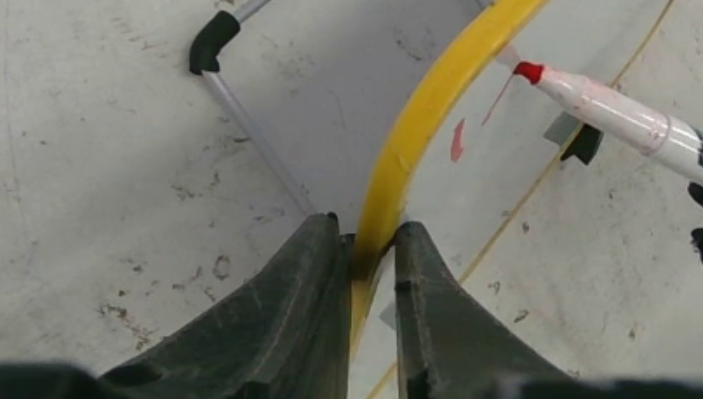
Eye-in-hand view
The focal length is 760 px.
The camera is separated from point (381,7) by 33.9 cm.
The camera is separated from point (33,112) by 25.0 cm.
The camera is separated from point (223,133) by 28.9 cm.
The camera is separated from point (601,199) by 42.5 cm.
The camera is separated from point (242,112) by 29.4 cm.
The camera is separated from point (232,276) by 28.9 cm.
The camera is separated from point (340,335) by 12.8 cm.
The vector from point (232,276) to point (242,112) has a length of 6.3 cm.
